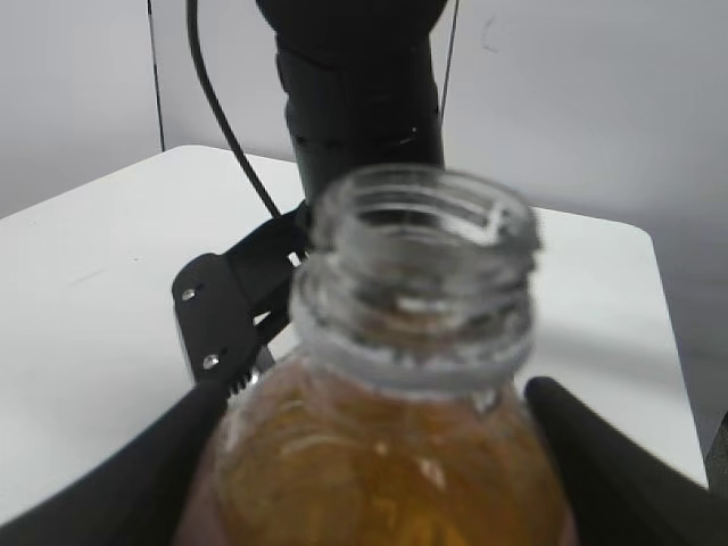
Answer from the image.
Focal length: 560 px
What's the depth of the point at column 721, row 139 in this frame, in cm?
52.1 cm.
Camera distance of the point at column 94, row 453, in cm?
Roughly 28.7 cm.
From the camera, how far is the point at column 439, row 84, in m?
That's 0.592 m.
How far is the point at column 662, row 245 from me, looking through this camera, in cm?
About 58.0 cm from the camera.
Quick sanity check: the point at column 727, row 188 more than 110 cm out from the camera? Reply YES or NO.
NO.
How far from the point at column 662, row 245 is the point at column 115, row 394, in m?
About 0.525 m, straight-line.
